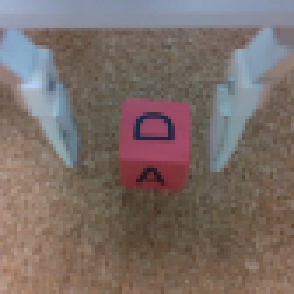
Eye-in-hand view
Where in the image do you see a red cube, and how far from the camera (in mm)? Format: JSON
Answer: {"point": [155, 145], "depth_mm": 176}
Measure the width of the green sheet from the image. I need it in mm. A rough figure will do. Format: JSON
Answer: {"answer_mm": null}
